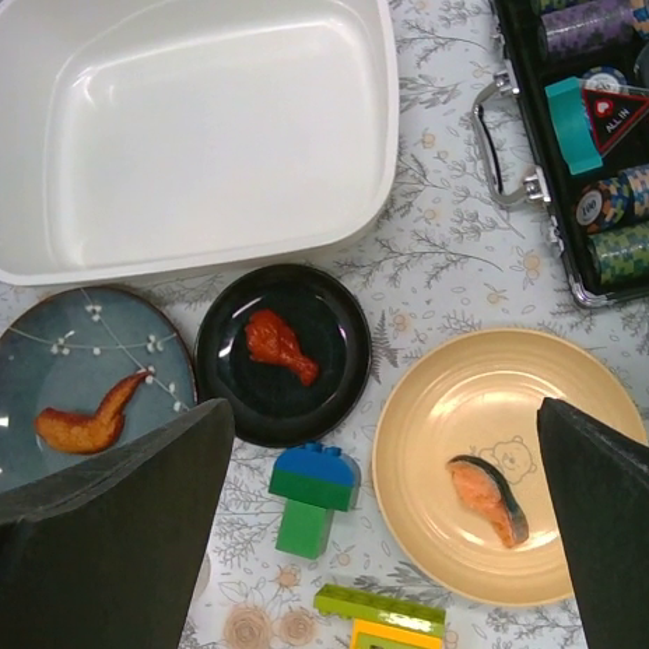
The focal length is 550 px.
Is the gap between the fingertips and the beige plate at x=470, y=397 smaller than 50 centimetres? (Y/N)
Y
